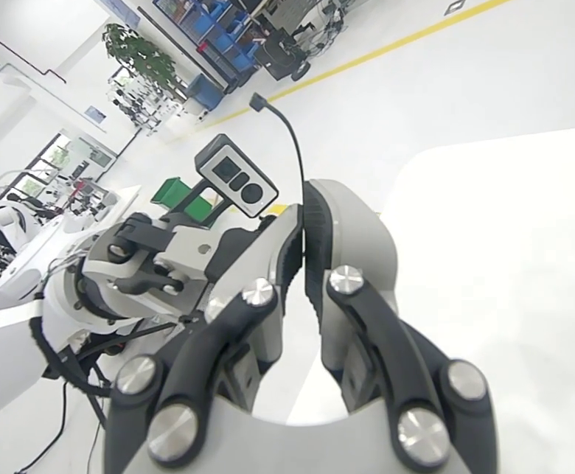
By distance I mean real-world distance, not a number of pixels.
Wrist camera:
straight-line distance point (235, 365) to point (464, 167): 0.463 m
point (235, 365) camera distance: 0.079 m
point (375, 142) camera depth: 1.802 m
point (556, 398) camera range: 0.264 m
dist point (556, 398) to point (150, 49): 5.802 m
